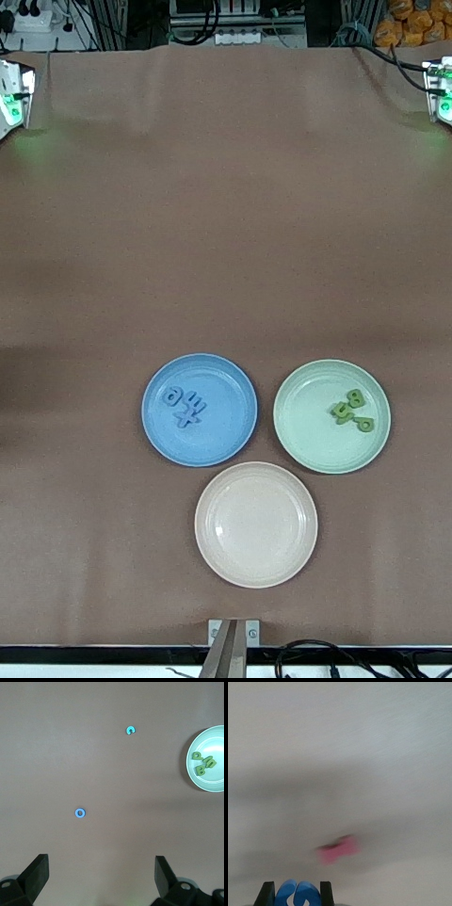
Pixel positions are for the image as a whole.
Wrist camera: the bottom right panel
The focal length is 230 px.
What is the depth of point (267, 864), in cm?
21.3
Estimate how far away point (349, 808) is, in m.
0.197
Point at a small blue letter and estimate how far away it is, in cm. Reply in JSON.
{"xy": [296, 904], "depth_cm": 14.6}
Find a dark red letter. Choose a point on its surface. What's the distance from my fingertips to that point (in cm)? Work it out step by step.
Where the fingertips would meet: pixel (296, 892), depth ≈ 16.4 cm
Dark red letter: pixel (338, 849), depth ≈ 20.4 cm
Forward = object depth − fingertip depth = 20.4 − 16.4 = 4.0 cm
Right of the fingertips ≈ 3.4 cm
Down from the fingertips ≈ -2.4 cm
Total distance = √(forward² + right² + down²) = √(4.0² + 3.4² + (-2.4)²) = 5.8 cm
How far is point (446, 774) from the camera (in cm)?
18.4
